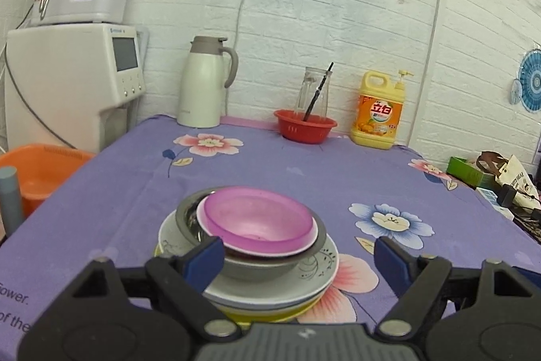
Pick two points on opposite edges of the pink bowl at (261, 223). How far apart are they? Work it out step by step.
Real span ~ 10.7 cm
Opposite edges: (196, 210), (316, 234)
Apparent span = sqrt((316 - 196)**2 + (234 - 210)**2) = 122 px
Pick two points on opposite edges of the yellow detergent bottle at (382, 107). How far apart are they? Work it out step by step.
Real span ~ 14.0 cm
Opposite edges: (358, 101), (401, 112)
Apparent span = sqrt((401 - 358)**2 + (112 - 101)**2) = 44 px
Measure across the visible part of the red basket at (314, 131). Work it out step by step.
Real span ~ 14.1 cm
Opposite edges: (278, 122), (328, 133)
Apparent span = sqrt((328 - 278)**2 + (133 - 122)**2) = 51 px
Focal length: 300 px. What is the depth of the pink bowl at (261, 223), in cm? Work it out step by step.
Distance = focal length * real span / apparent span = 300 * 10.7 / 122 = 26.3 cm
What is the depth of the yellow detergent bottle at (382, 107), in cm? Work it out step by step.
Distance = focal length * real span / apparent span = 300 * 14.0 / 44 = 95.5 cm
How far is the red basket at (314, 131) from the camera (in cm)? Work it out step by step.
Distance = focal length * real span / apparent span = 300 * 14.1 / 51 = 82.9 cm
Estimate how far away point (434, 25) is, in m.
0.929
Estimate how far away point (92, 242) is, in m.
0.262
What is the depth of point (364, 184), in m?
0.609
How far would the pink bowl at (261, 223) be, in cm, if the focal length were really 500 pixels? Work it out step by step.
Distance = focal length * real span / apparent span = 500 * 10.7 / 122 = 43.9 cm
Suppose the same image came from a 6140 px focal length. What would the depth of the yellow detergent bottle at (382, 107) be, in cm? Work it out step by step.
Distance = focal length * real span / apparent span = 6140 * 14.0 / 44 = 1953.6 cm
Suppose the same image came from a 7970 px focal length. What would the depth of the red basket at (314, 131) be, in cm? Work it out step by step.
Distance = focal length * real span / apparent span = 7970 * 14.1 / 51 = 2203.5 cm
